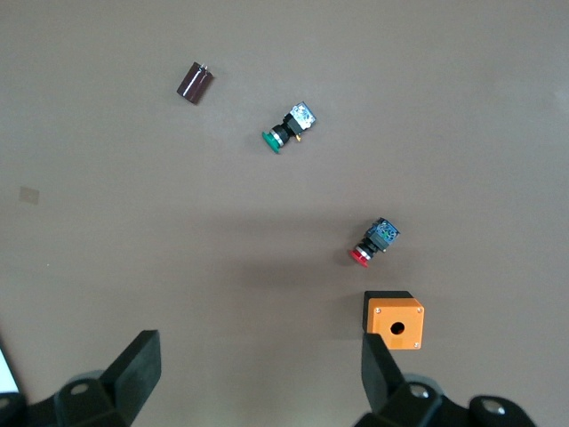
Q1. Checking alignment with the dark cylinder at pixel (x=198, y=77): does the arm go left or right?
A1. Left

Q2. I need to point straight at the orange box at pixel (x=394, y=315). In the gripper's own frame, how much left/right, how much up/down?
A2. Right by 17.9 cm / down by 13.5 cm

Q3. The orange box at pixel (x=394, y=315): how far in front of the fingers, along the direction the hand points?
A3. 34.6 cm

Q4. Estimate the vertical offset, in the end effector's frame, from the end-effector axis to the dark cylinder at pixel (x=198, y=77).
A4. Up by 21.7 cm

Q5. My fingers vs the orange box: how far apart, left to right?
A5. Right by 17.9 cm

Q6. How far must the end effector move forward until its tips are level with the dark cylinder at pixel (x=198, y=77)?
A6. 35.7 cm

